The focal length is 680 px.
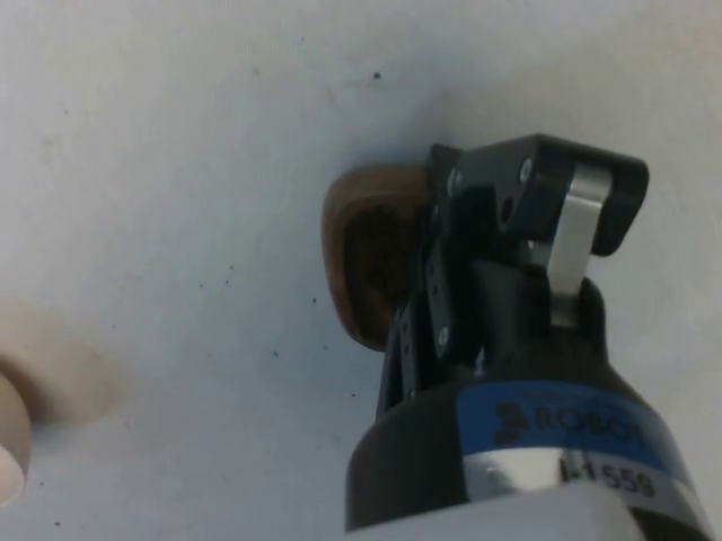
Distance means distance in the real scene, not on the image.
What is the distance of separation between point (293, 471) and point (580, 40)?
1.095 feet

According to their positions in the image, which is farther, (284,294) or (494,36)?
(284,294)

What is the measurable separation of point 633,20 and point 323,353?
0.732 ft

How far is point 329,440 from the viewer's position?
0.44 m

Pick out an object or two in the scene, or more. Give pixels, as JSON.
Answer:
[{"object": "cup", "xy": [367, 264]}]

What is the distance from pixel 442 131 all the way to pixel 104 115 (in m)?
0.14

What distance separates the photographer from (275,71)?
26.3 centimetres

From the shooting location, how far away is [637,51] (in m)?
0.25

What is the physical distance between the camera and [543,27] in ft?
0.81

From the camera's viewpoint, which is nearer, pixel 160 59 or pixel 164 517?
pixel 160 59

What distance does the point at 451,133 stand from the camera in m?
0.28

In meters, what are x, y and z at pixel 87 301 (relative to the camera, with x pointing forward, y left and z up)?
(0.359, 0.143, -0.010)

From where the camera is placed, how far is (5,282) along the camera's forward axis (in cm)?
35.1

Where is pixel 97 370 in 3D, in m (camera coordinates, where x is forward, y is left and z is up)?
(0.400, 0.154, -0.051)

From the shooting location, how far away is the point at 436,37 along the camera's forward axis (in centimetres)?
25.1

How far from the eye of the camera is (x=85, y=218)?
31.9cm

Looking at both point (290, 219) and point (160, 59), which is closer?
point (160, 59)

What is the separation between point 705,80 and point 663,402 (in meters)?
0.21
